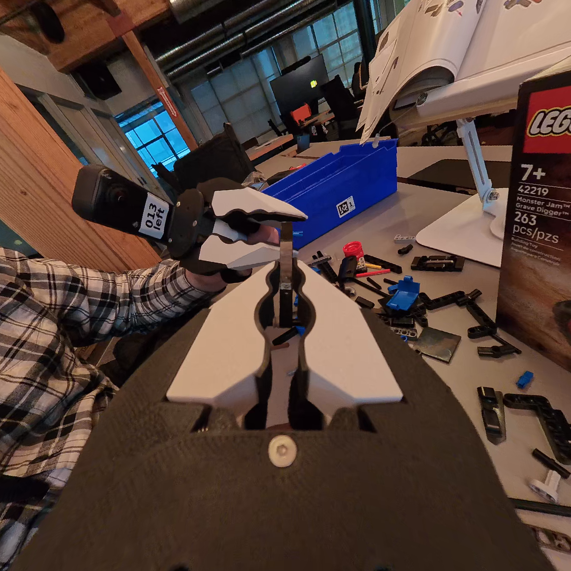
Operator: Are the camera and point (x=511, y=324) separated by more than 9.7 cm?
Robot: yep
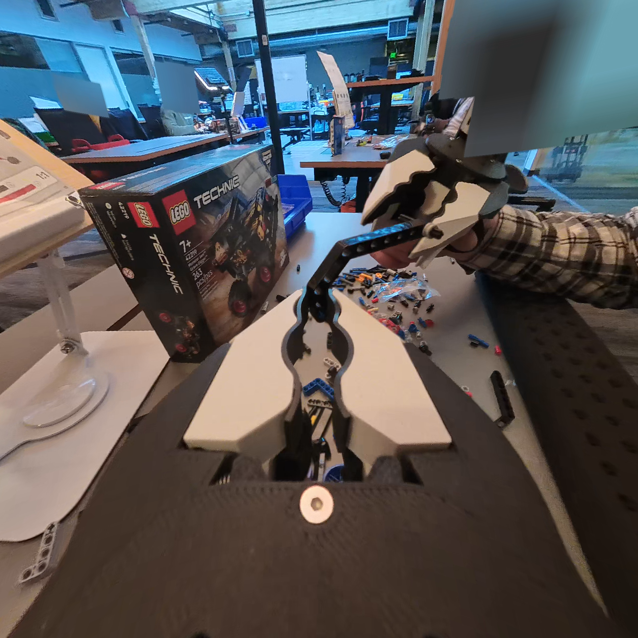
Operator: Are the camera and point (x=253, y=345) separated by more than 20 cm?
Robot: nope
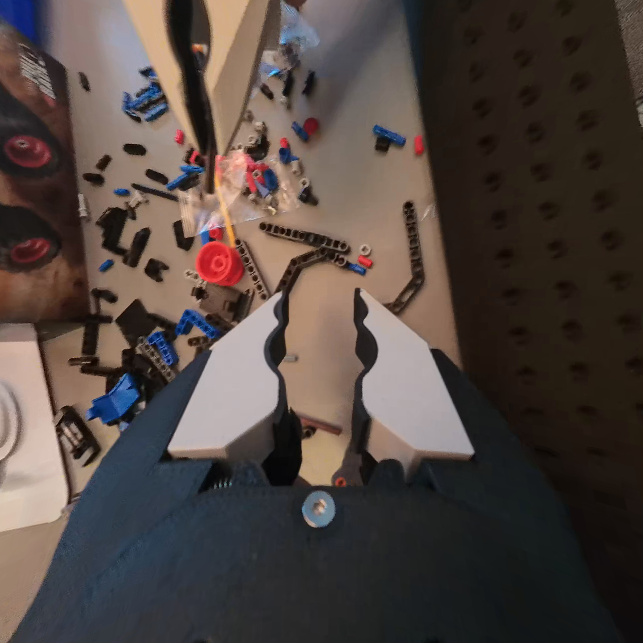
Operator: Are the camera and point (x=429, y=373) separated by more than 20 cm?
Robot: nope
